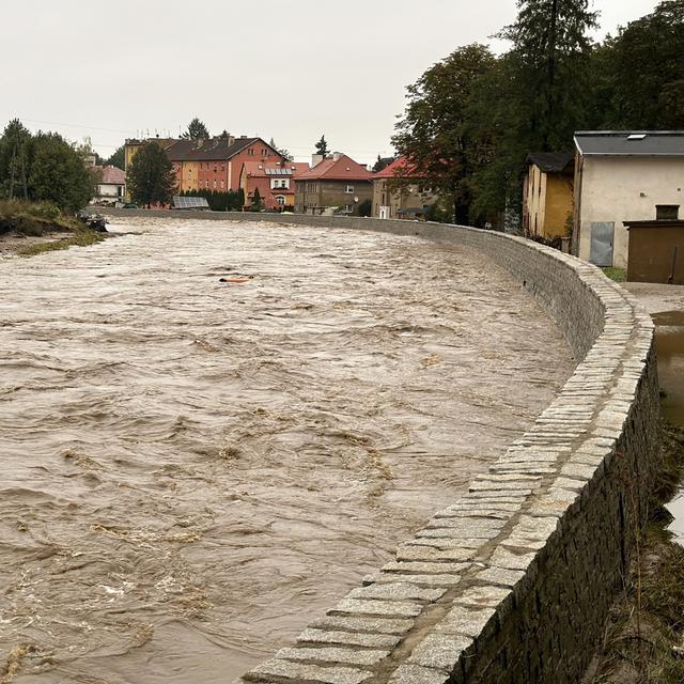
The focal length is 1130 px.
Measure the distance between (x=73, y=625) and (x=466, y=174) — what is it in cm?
5683

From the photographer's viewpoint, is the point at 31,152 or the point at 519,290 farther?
the point at 31,152

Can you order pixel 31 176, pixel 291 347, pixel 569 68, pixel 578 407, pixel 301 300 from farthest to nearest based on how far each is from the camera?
pixel 31 176 → pixel 569 68 → pixel 301 300 → pixel 291 347 → pixel 578 407

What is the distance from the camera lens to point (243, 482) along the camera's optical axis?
9.73m

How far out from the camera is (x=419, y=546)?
486cm

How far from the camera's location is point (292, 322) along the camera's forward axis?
2120cm

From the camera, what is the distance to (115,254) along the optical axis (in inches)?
1633

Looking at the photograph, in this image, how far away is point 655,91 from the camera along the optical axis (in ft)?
175

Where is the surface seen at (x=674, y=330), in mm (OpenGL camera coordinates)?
(5127, 173, -17469)

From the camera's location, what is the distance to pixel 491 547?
15.5 feet

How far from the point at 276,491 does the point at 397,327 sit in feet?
36.9

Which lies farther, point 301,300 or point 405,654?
point 301,300

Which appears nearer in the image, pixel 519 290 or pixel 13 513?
pixel 13 513

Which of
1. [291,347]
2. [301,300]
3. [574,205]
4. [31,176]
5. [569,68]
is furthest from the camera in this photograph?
[31,176]

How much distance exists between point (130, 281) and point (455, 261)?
1363cm

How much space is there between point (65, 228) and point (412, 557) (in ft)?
167

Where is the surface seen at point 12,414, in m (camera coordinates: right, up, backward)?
(-3.56, -0.78, -12.27)

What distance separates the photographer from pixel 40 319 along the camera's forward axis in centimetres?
2069

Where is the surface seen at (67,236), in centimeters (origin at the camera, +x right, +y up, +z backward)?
(-1217, 467, -5038)

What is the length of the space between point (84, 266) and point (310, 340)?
59.0 feet

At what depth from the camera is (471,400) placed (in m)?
13.5

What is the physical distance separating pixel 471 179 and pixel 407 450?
50.0 metres

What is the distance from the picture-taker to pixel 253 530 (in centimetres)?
839
